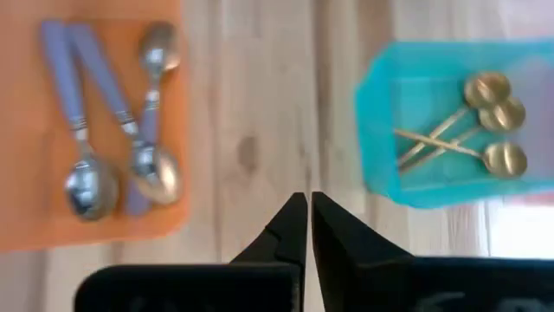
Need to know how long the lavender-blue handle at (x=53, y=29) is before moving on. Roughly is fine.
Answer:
8 centimeters
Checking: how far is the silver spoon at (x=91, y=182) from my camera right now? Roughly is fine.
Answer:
21 centimeters
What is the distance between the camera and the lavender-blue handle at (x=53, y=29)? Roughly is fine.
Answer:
22 centimeters
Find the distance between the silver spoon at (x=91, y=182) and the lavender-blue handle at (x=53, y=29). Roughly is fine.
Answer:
12 centimeters
